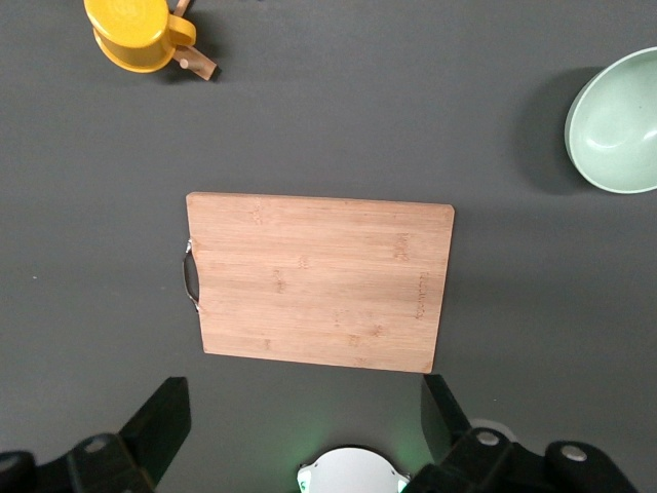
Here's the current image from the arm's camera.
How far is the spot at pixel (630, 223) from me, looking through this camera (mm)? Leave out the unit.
464

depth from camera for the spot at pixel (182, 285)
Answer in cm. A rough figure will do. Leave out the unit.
56

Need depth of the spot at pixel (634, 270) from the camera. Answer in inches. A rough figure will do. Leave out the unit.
19

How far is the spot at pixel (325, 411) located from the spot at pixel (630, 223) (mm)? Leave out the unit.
479

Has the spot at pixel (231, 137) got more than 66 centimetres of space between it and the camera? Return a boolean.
false

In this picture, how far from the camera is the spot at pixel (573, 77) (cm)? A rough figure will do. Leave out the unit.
42

